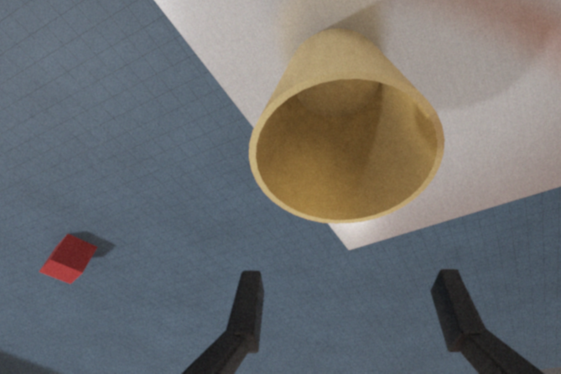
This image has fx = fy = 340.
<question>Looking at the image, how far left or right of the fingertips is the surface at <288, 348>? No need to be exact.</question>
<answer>left: 4 cm</answer>
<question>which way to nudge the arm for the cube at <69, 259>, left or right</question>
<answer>left</answer>
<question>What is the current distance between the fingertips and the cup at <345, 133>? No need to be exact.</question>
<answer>12 cm</answer>
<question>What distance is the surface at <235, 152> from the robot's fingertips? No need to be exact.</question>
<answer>16 cm</answer>
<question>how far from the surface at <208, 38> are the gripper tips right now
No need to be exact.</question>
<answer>16 cm</answer>
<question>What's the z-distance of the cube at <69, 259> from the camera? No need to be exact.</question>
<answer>32 cm</answer>
